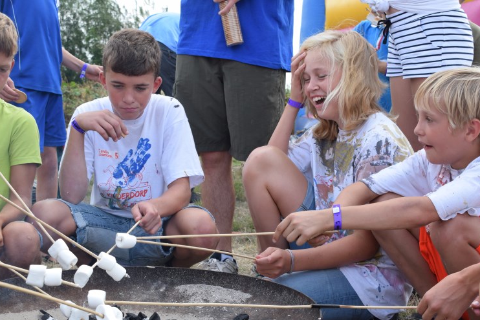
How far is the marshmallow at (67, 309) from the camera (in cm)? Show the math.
Edges: (69, 300), (64, 316)
True span: about 5.6 cm
Span in the image = sqrt((69 - 64)^2 + (316 - 300)^2) = 17 px
Focal length: about 610 px
Depth = focal length * true span / span in the image = 610 * 5.6 / 17 = 200.9 cm
